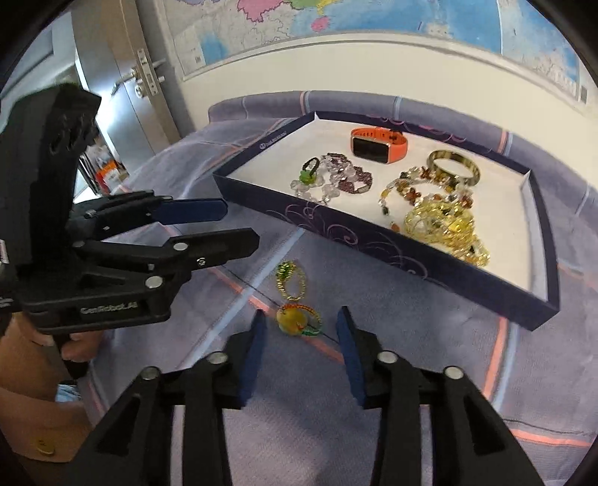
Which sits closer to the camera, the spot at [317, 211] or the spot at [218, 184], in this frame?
spot at [317, 211]
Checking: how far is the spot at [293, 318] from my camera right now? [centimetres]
12.2
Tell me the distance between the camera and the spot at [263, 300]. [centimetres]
14.3
